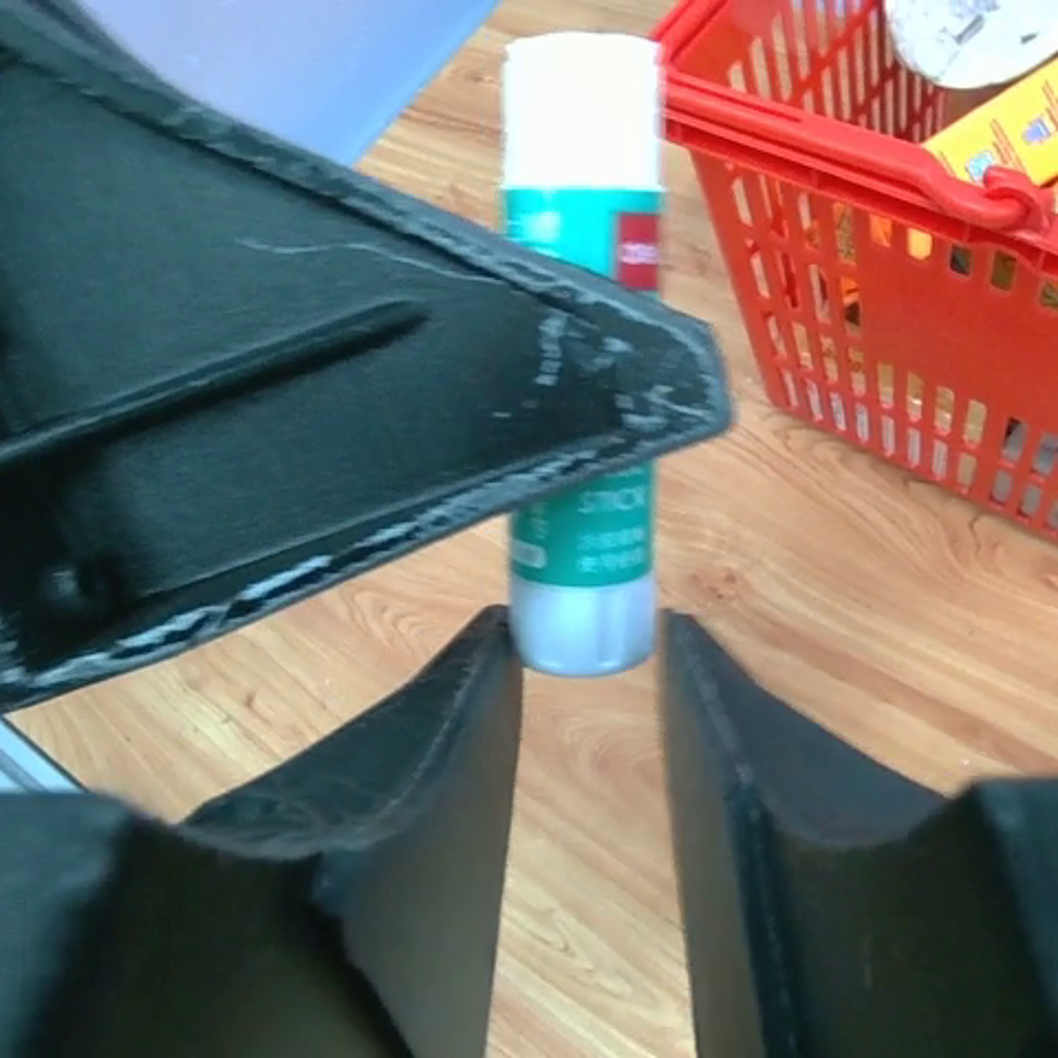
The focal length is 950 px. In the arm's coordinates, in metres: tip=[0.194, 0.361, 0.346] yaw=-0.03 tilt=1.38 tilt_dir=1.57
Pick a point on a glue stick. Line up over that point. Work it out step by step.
Glue stick: pixel (578, 87)
Where the gripper would land: (561, 638)
Gap right in the image ≈ 0.018 m
Gap up in the image ≈ 0.035 m
Image right, in the arm's axes = (cos(yaw), sin(yaw)) = (cos(-0.03), sin(-0.03)) = (1.000, -0.030)
Image up, in the arm's axes = (-sin(yaw), cos(yaw)) = (0.030, 1.000)
Move = gap right × image right + gap up × image up = 0.018 × (1.000, -0.030) + 0.035 × (0.030, 1.000) = (0.019, 0.034) m
New position = tip + move = (0.194, 0.361) + (0.019, 0.034) = (0.213, 0.395) m
Length of the move = √(0.019² + 0.034²) = 0.039 m
Lined up before the move (within 0.02 m)? 0.039 ≥ 0.02, so no
